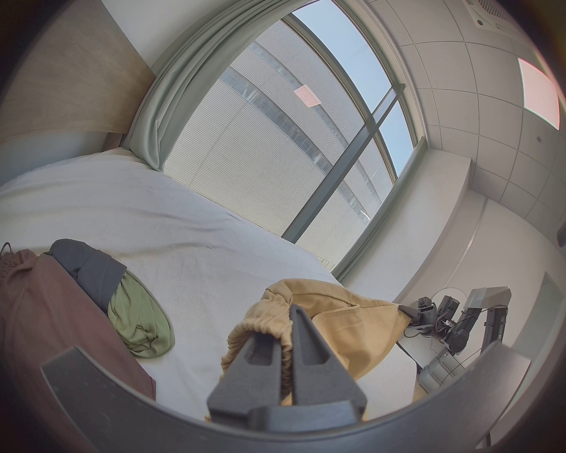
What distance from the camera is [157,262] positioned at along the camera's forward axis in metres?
0.303

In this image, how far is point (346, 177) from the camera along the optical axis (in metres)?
1.523

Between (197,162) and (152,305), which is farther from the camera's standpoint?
(197,162)

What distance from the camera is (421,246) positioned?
1.488 metres

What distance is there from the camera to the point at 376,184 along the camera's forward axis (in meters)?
1.800

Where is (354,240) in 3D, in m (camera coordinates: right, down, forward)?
(1.016, 0.200, 2.053)

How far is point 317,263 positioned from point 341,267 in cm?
70.8

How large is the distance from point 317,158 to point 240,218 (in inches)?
36.88

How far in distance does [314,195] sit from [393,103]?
157.9cm

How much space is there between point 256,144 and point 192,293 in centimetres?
111.2

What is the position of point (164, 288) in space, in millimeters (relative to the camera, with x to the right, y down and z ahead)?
(-256, 133, 264)

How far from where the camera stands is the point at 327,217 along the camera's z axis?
1.642m

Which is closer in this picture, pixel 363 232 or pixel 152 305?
pixel 152 305

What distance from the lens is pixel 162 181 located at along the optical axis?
67.3 cm

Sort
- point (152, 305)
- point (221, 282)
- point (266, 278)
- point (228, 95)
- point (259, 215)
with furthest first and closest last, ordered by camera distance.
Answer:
point (259, 215) → point (228, 95) → point (266, 278) → point (221, 282) → point (152, 305)

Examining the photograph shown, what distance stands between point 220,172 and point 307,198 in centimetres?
89.0

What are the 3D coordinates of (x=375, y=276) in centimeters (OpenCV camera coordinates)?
(119.8, 65.2, 175.4)

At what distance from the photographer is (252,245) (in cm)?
81.1

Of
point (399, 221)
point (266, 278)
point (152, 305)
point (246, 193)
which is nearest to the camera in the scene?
point (152, 305)

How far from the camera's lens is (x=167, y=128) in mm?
663

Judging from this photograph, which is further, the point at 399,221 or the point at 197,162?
the point at 399,221

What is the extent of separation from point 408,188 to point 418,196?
19.9 centimetres

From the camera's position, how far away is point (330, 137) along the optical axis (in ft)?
4.409
